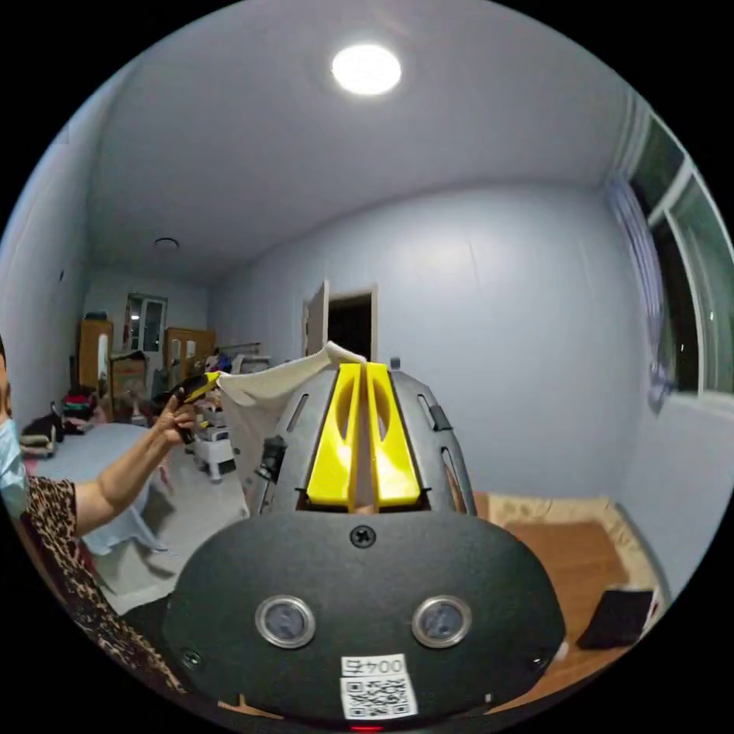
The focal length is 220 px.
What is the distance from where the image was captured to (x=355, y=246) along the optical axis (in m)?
2.673

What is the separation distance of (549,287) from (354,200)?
103.12 inches

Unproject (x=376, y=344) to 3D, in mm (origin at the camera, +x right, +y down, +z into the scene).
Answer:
(106, -264, 2525)

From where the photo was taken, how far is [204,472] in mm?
2265

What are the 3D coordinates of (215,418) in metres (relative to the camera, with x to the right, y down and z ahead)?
(-2.010, 0.659, 2.424)

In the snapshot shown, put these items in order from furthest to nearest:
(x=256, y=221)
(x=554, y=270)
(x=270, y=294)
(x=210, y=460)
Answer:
(x=270, y=294)
(x=256, y=221)
(x=210, y=460)
(x=554, y=270)

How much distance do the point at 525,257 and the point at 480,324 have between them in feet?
2.950

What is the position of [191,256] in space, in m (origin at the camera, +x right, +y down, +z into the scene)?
(-3.535, -2.232, 3.216)

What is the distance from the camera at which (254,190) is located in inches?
82.43

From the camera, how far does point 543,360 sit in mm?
1642

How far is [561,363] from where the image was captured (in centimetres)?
154.9

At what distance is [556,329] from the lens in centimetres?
157.6

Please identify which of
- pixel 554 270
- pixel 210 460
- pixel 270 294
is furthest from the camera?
pixel 270 294

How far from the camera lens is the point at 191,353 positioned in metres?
3.905

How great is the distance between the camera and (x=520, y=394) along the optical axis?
1746mm

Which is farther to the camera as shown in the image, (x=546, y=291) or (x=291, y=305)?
(x=291, y=305)

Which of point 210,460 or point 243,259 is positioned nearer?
point 210,460

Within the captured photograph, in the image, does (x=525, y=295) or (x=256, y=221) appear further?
(x=256, y=221)

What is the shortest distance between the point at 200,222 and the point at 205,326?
2788mm

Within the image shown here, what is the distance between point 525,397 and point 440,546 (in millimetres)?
2247

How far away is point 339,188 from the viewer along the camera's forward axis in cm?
227.1

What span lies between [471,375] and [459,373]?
0.126 meters

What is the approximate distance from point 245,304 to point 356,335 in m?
2.493
